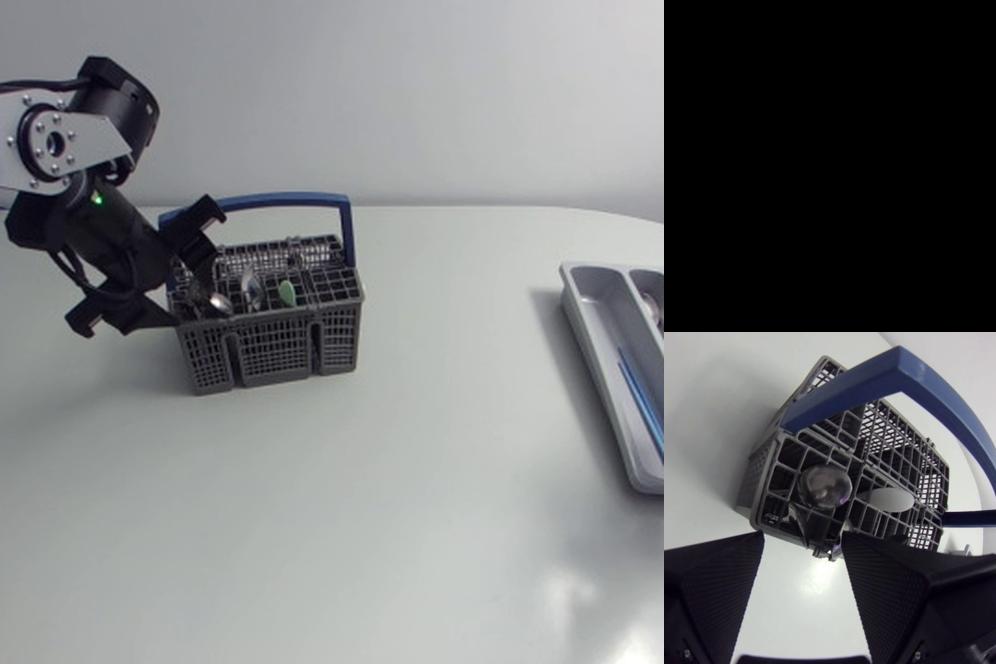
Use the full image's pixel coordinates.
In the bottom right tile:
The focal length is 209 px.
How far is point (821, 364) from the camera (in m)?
0.15
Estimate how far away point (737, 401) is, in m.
0.24
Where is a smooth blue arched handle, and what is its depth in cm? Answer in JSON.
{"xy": [943, 401], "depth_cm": 6.2}
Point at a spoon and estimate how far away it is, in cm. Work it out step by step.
Position in the image: (829, 488)
Endpoints: (798, 486), (851, 486)
Size in pixels = 851 - 798 = 53 px
True size ~ 3.3 cm
Depth = focal length * true size / size in pixels = 209 * 3.3 / 53 = 13.0 cm
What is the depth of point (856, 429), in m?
0.15
